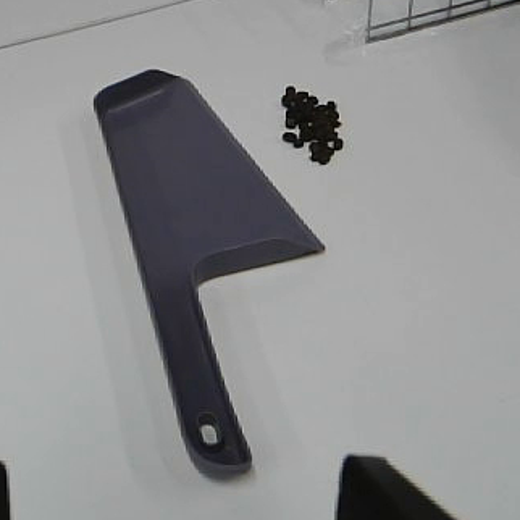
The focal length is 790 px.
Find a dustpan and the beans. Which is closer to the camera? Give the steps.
Dustpan: pixel (189, 228), depth ≈ 52.7 cm
Beans: pixel (314, 123), depth ≈ 58.8 cm
Compare the depths: 52.7 < 58.8
Closer to the camera: dustpan
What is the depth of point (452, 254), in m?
0.494
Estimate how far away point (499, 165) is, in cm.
54.4
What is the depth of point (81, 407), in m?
0.445
